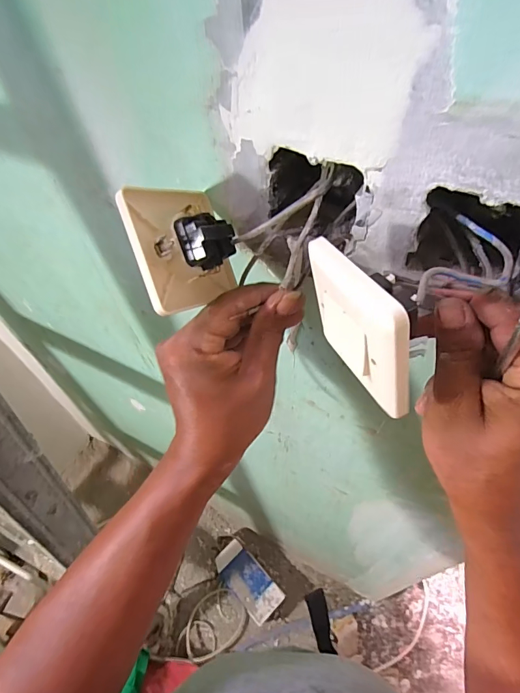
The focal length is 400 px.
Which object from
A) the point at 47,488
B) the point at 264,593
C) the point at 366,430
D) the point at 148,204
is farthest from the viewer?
the point at 264,593

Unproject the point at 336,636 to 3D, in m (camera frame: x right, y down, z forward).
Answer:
(0.223, 0.845, 1.164)

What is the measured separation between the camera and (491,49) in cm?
15.7

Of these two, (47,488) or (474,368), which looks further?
(47,488)

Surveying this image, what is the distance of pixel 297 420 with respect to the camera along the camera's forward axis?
50.0 centimetres

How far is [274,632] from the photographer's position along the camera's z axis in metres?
1.180

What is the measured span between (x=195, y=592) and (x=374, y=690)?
1.058 m

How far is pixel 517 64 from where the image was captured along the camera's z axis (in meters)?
0.156

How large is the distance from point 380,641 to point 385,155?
4.522ft

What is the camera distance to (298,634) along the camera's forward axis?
1177 millimetres

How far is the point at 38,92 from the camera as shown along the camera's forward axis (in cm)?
30.6

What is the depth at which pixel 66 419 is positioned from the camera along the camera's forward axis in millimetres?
1420

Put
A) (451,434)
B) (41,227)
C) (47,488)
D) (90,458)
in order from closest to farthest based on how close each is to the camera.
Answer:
(451,434), (41,227), (47,488), (90,458)

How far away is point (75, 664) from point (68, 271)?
17.55 inches

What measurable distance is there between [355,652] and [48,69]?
1.438 m

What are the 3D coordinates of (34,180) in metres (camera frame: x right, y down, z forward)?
(-0.227, -0.168, 0.403)

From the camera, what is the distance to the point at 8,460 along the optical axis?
0.477 metres

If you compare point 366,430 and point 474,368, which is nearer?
point 474,368

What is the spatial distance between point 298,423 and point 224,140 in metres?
0.348

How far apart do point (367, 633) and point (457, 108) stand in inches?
54.46

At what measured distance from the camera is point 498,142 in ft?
0.586

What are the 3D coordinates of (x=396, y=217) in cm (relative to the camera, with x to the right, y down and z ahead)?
(7.9, -7.5, 23.2)

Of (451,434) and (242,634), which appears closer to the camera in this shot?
(451,434)
